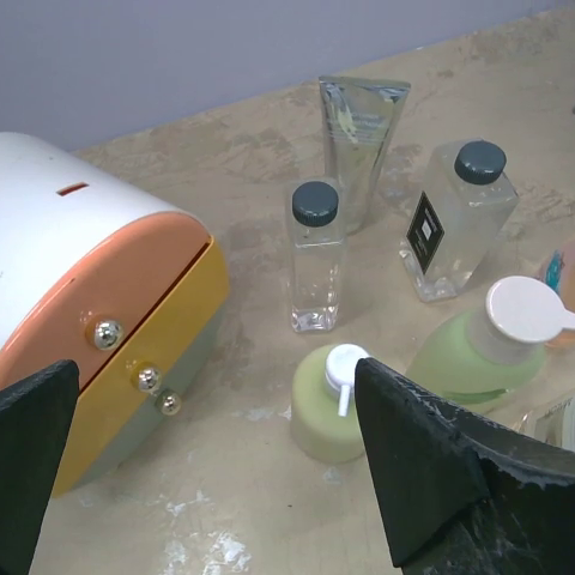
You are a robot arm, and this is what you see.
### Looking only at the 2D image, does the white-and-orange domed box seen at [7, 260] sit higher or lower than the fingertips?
higher

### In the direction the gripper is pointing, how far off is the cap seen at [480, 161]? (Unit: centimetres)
23.4

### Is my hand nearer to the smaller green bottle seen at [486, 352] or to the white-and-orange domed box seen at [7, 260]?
white-and-orange domed box

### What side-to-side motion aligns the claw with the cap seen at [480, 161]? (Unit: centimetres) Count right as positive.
19.6

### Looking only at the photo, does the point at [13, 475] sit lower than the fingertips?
yes

